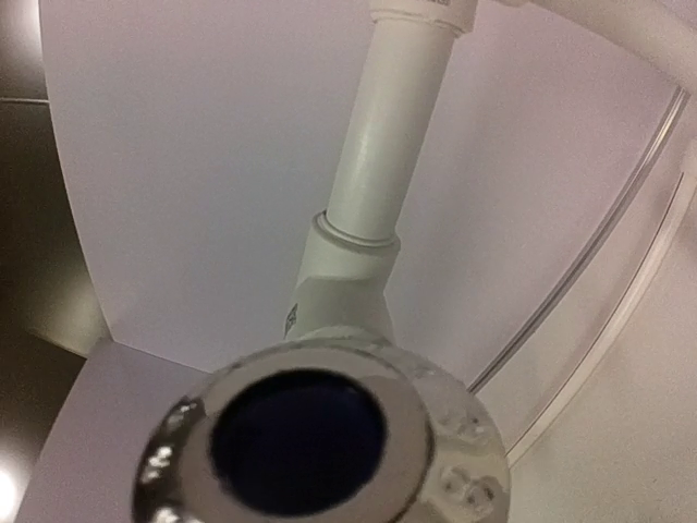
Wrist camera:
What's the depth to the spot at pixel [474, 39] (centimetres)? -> 35.5 cm
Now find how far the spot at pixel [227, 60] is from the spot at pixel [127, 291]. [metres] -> 0.587 m
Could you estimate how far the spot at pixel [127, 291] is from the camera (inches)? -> 30.0 in
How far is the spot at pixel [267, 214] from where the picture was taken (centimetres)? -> 56.6 cm
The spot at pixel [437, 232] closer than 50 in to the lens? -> Yep
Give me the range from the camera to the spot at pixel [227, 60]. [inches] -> 16.1 in
